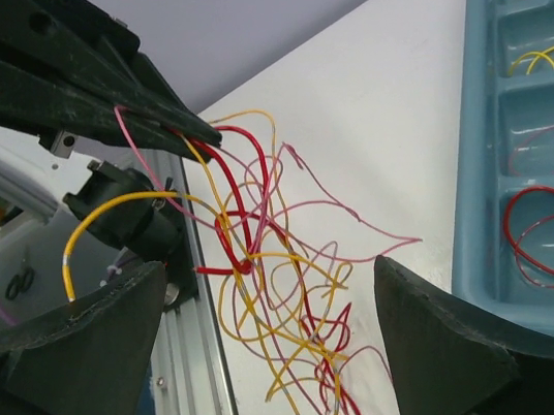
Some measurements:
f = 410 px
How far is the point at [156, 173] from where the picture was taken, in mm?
683 mm
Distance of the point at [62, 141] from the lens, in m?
0.220 m
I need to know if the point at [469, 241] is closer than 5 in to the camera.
no
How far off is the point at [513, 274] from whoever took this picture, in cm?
32.9 cm
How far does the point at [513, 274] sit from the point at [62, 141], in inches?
13.4 in
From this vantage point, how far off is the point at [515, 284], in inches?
12.8 in
